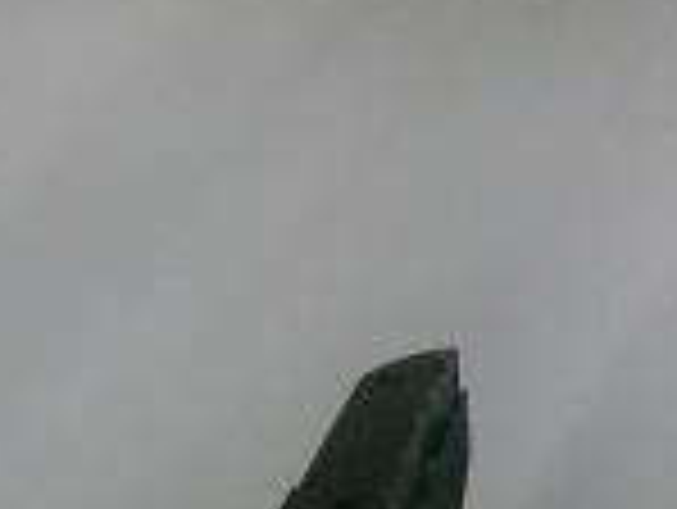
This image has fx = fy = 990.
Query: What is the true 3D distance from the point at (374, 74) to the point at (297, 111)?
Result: Around 23 millimeters.
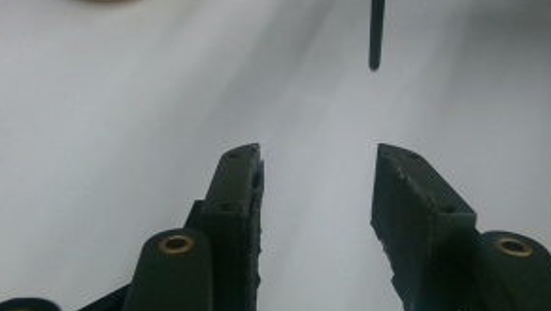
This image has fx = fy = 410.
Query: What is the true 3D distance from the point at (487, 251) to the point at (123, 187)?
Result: Around 199 millimeters.
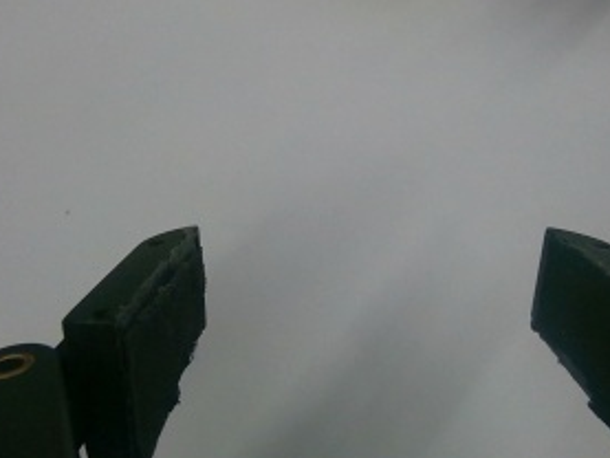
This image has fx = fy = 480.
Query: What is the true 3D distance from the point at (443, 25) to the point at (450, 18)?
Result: Around 8 millimeters.
